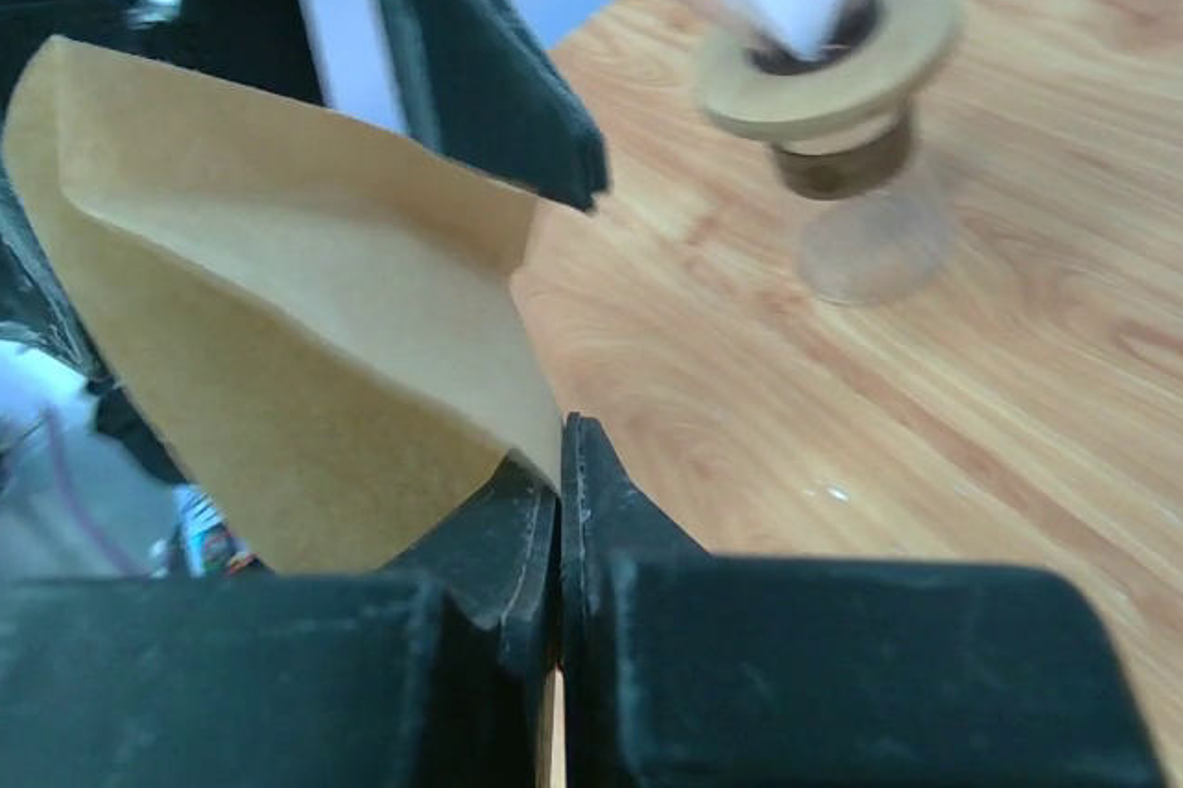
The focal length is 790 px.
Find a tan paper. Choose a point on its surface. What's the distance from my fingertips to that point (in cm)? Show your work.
Where the fingertips would meet: pixel (530, 436), depth ≈ 14.9 cm
Tan paper: pixel (355, 447), depth ≈ 10.7 cm
Ahead = object depth - fingertip depth = 10.7 - 14.9 = -4.2 cm
Right of the fingertips ≈ -2.2 cm
Down from the fingertips ≈ -0.4 cm
Straight-line distance = √(ahead² + right² + down²) = √((-4.2)² + (-2.2)² + (-0.4)²) = 4.8 cm
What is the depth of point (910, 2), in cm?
34.0
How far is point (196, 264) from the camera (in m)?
0.098
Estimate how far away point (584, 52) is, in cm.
72.7
